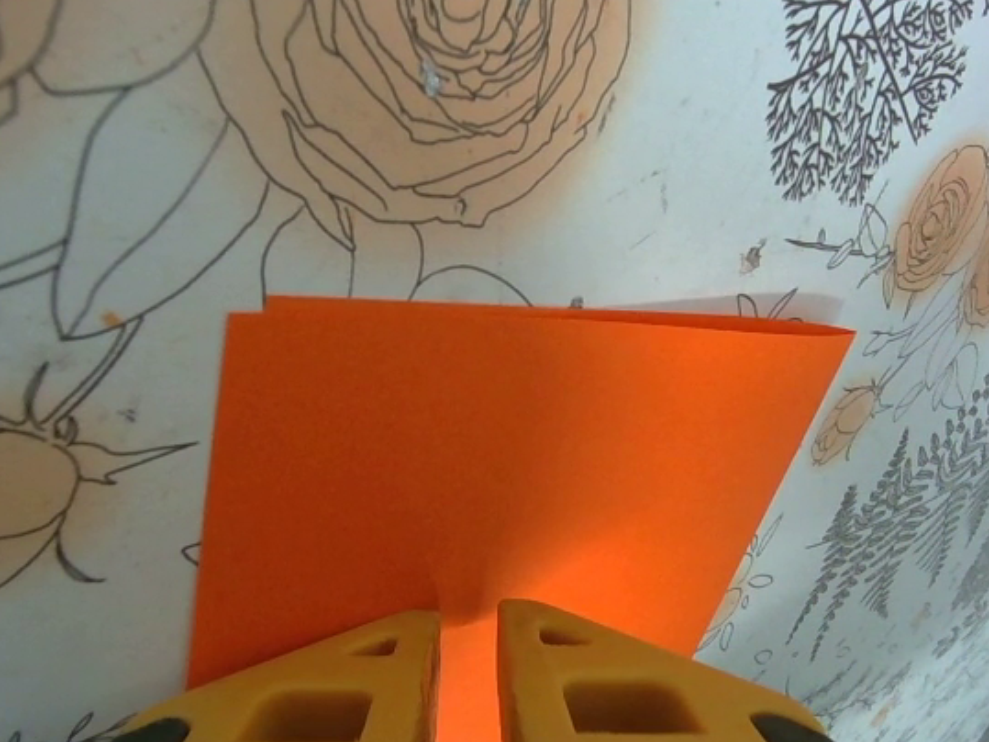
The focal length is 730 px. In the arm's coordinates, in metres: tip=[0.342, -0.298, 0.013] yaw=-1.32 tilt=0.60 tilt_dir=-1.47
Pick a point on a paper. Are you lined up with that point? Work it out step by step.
Paper: at (516, 461)
Going straight down, the gripper lands at: (458, 627)
Error right in the image ~ 0.008 m
Error up in the image ~ 0.025 m
Image right, in the arm's axes = (cos(yaw), sin(yaw)) = (cos(-1.32), sin(-1.32)) = (0.248, -0.969)
Image up, in the arm's axes = (-sin(yaw), cos(yaw)) = (0.969, 0.248)
Move = error right * image right + error up * image up = 0.008 * (0.248, -0.969) + 0.025 * (0.969, 0.248) = (0.026, -0.002) m
New position = tip + move = (0.342, -0.298) + (0.026, -0.002) = (0.368, -0.300) m
Distance to move = sqrt(0.026**2 + (-0.002)**2) = 0.026 m
Lined up (within 0.02 m)? 0.026 >= 0.02, so no
